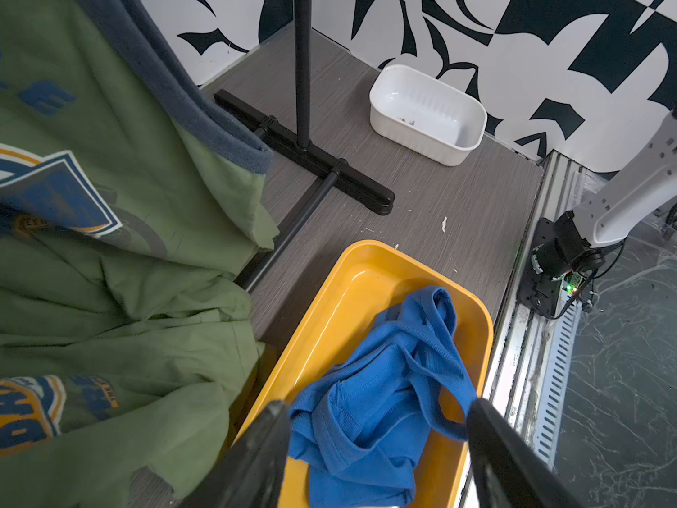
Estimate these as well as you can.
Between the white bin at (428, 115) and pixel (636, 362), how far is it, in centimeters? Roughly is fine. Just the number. 62
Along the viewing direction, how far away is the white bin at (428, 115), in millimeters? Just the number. 687
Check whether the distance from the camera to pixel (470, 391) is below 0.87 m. Yes
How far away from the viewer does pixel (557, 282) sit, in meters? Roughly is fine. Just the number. 0.52
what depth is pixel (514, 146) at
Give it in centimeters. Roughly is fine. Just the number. 74
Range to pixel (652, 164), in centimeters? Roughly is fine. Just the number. 33
